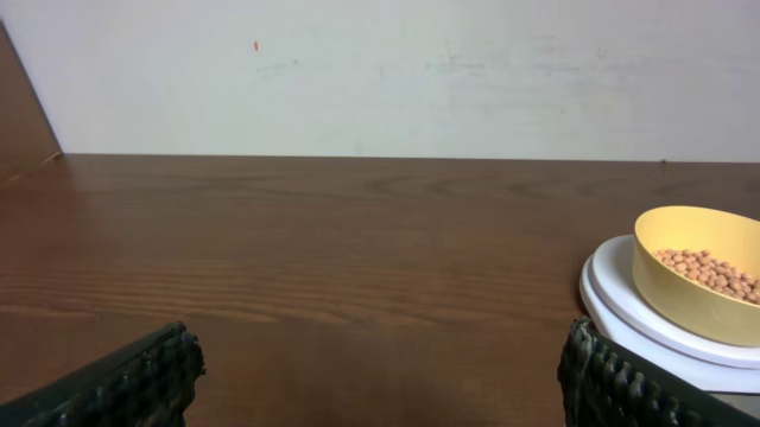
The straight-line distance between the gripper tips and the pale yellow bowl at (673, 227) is 329 millimetres.
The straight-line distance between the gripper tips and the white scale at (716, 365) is 282 millimetres.
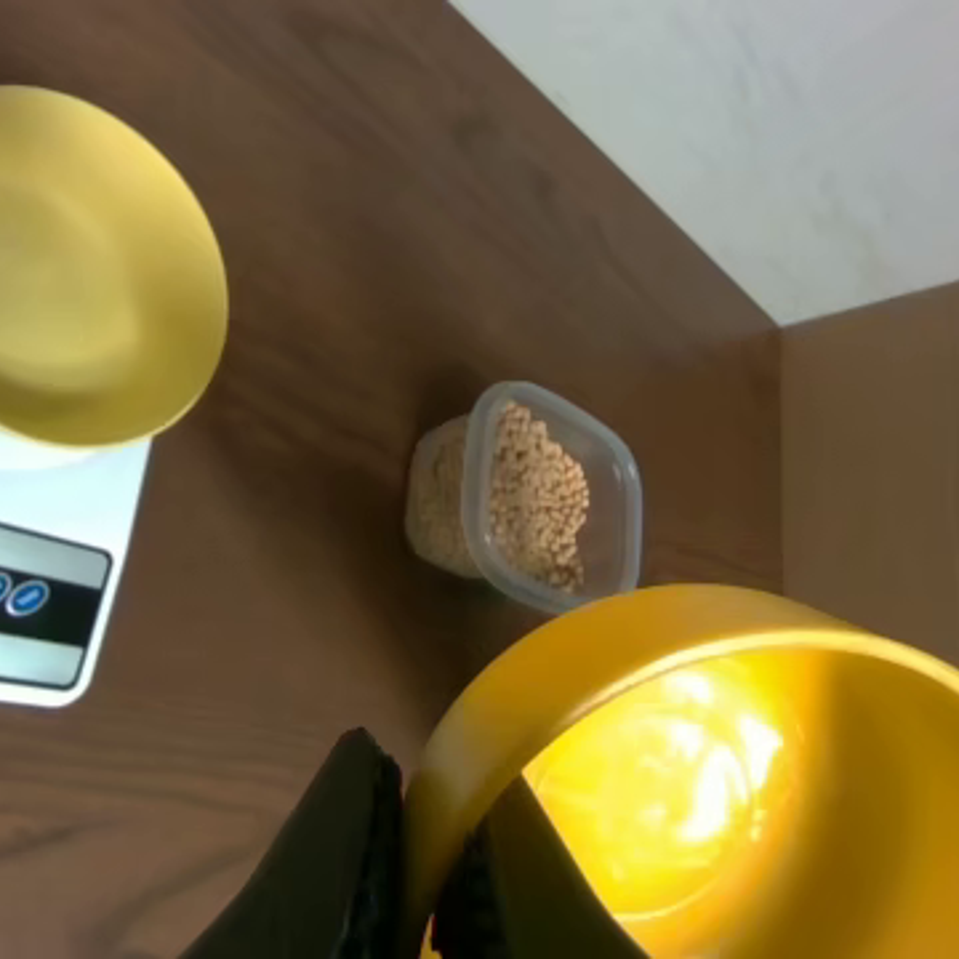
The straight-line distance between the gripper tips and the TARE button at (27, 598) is 270 millimetres.
